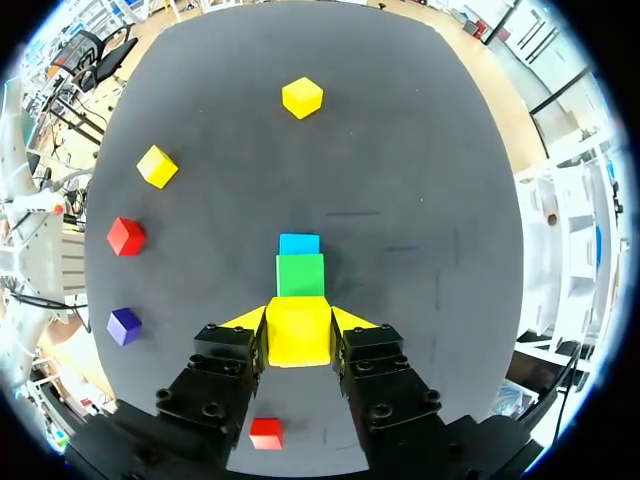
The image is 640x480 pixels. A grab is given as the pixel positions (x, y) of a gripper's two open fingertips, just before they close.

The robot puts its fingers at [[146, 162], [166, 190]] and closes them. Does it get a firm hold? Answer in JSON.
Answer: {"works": true}

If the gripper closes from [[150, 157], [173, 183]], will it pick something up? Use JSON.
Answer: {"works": true}

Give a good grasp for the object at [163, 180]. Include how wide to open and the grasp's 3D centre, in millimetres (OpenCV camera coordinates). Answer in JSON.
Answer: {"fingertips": [[142, 193], [182, 145]], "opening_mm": 71, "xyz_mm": [-159, -70, 184]}

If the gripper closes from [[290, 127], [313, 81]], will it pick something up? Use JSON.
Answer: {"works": true}

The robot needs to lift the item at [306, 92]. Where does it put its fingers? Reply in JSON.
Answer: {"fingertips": [[270, 92], [334, 114]]}

